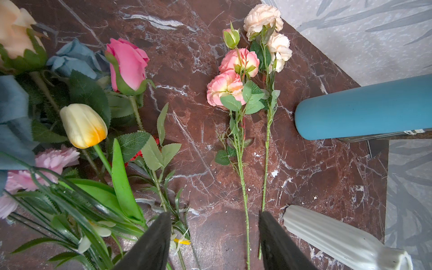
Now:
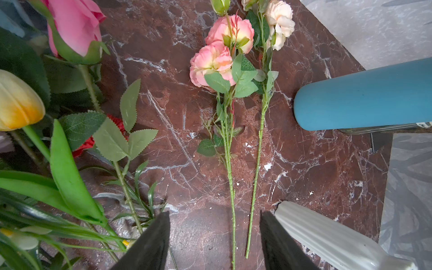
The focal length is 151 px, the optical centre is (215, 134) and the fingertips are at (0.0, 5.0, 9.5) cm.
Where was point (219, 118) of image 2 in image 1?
[232, 132]
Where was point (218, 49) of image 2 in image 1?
[231, 76]
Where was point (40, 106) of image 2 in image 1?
[105, 129]
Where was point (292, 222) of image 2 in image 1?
[300, 224]
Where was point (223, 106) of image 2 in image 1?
[235, 121]
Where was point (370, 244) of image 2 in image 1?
[369, 237]
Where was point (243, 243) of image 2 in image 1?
[256, 244]
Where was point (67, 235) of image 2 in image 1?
[124, 229]
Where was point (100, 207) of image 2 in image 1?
[141, 209]
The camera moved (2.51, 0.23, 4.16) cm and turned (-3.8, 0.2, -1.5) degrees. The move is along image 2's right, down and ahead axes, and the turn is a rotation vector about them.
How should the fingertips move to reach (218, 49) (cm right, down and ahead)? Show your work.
Same point in image 1: (231, 76)
Lens distortion: small, but non-square pixels can throw off triangulation
Estimated depth ≈ 21.9 cm
Right of the camera ≈ 0.5 cm
Down from the camera ≈ -11.5 cm
Offset = (right, down, depth) - fingertips = (0.5, -11.5, 21.9) - (0.0, 5.0, 9.5) = (0.5, -16.5, 12.4) cm
Would closing now pinch that exact spot? no
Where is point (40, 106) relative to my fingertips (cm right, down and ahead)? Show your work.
Same point in image 1: (105, 129)
Lens distortion: small
Without the rotation = (105, 129) rotated by (3.8, -0.2, 1.5) degrees = (104, 116)
Disparity in x = 104 - 40 = 64 px
Pixels from centre = 104 - 215 = -111 px
Depth = (focal length · move right - pixels from centre · move ahead) / disparity = (151 · 2.51 - (-111) · 4.16) / 64 = (379.01 - (-461.76)) / 64 = 840.77 / 64 = 13.1 cm
Right of the camera ≈ -15.2 cm
Down from the camera ≈ -2.2 cm
Offset = (right, down, depth) - fingertips = (-15.2, -2.2, 13.1) - (0.0, 5.0, 9.5) = (-15.2, -7.2, 3.6) cm
Would closing now pinch that exact spot? no
